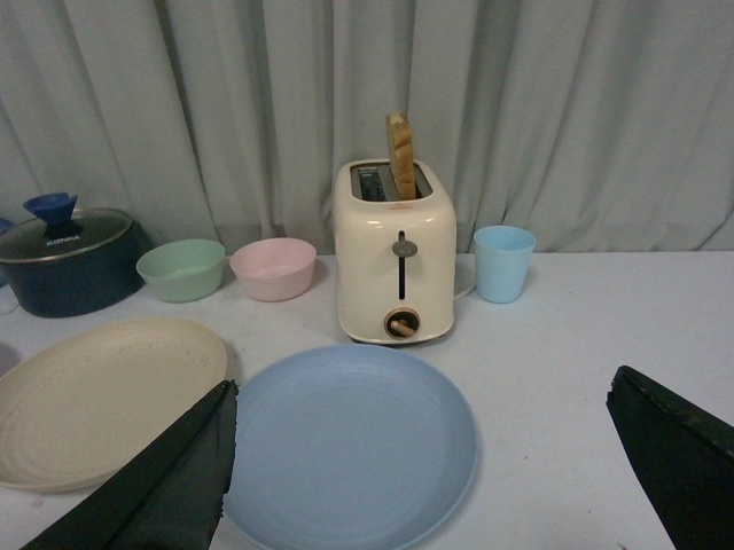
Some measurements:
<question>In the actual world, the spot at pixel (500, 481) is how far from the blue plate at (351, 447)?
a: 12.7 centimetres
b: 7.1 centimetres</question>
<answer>a</answer>
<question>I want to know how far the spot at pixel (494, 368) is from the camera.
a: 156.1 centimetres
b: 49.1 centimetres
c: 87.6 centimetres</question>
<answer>b</answer>
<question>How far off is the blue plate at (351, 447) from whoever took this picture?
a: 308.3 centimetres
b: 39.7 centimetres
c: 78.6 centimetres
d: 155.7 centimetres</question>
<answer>b</answer>
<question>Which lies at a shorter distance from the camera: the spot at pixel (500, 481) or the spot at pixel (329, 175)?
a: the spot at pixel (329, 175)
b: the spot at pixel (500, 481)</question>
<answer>b</answer>
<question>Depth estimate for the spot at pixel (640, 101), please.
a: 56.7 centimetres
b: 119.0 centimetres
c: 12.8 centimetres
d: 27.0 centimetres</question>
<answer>a</answer>
